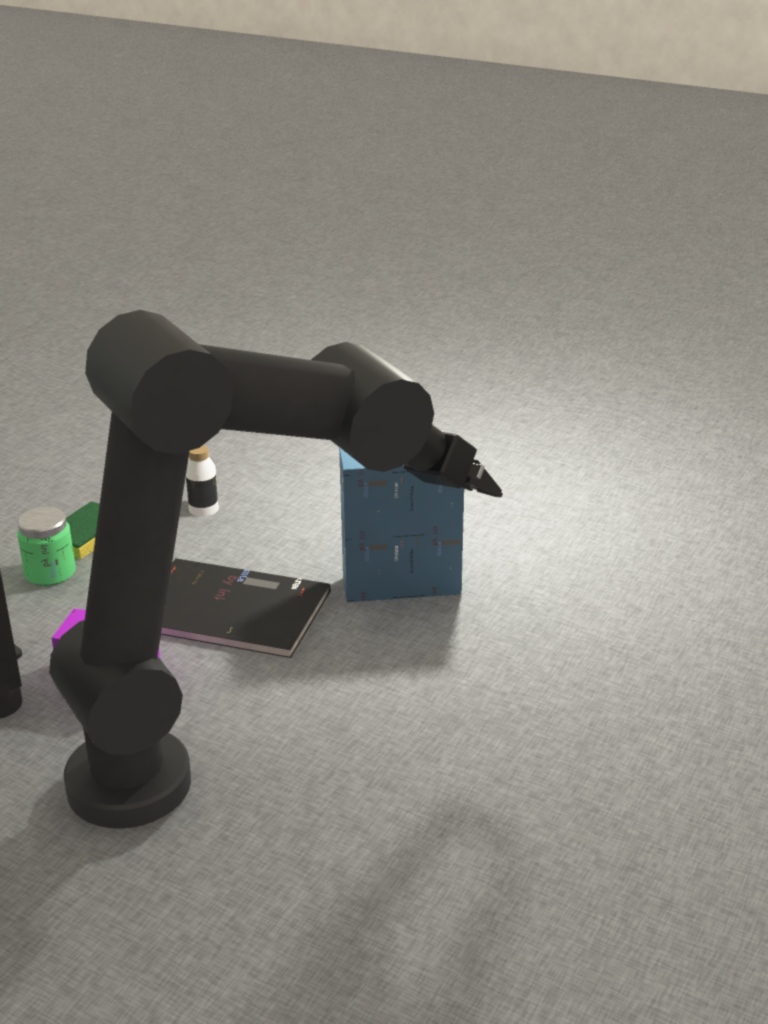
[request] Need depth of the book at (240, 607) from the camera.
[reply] Approx. 1.84 m.
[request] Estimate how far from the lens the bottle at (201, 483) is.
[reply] Approx. 2.04 m.
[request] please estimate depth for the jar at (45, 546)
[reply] Approx. 1.87 m.
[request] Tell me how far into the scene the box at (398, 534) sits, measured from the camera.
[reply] Approx. 1.82 m.
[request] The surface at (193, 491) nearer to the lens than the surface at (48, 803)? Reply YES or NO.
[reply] NO.
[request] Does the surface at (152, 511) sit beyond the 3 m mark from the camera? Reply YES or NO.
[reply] NO.
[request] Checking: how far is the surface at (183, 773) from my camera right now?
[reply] Approx. 1.52 m.
